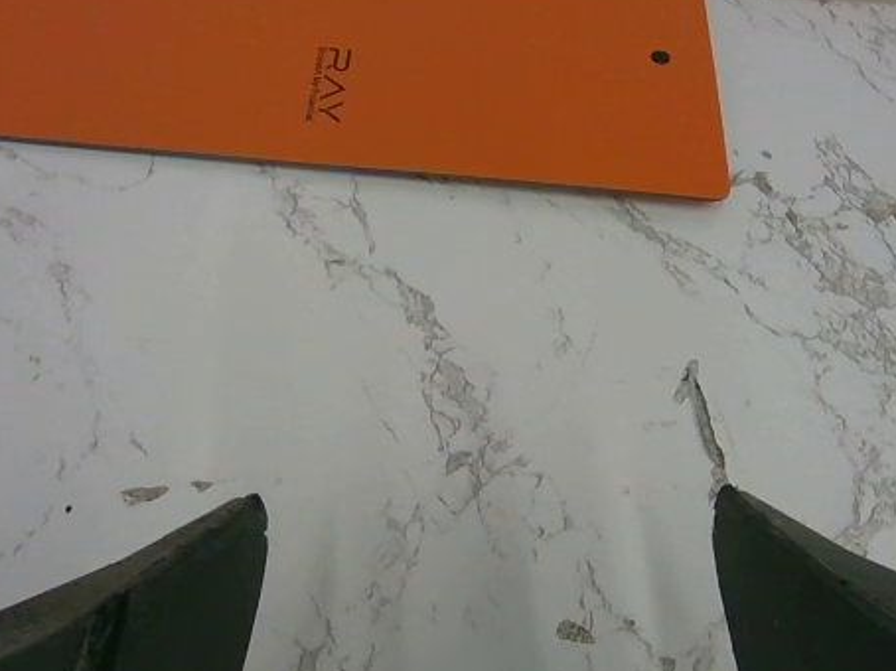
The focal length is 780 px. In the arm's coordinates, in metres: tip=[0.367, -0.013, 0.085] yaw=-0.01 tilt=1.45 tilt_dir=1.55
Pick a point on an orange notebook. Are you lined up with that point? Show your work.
Orange notebook: at (508, 60)
Spot straight below the gripper: (467, 630)
Gap right in the image ≈ 0.011 m
Gap up in the image ≈ 0.228 m
Image right, in the arm's axes = (cos(yaw), sin(yaw)) = (cos(-0.01), sin(-0.01)) = (1.000, -0.010)
Image up, in the arm's axes = (-sin(yaw), cos(yaw)) = (0.010, 1.000)
Move = gap right * image right + gap up * image up = 0.011 * (1.000, -0.010) + 0.228 * (0.010, 1.000) = (0.013, 0.228) m
Target = tip + move = (0.367, -0.013) + (0.013, 0.228) = (0.380, 0.215) m
Length of the move = sqrt(0.013^2 + 0.228^2) = 0.228 m
Lined up (within 0.02 m)? 0.228 >= 0.02, so no
